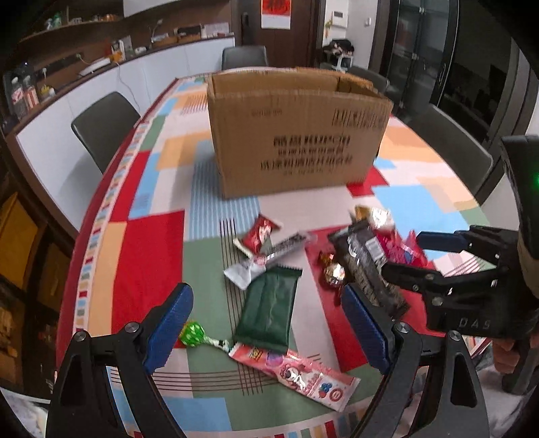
**Question:** Could you tell me the width of the green packet? Roughly is fine.
**Answer:** Looks like 2 inches.

**Question:** distance camera the cardboard box
Roughly is fine.
**Answer:** 8 inches, roughly.

**Question:** If you stretched a string from the cardboard box at <302, 128> straight to the green packet at <266, 315>, how long would it be? Roughly is fine.
**Answer:** Best guess: 8 inches.

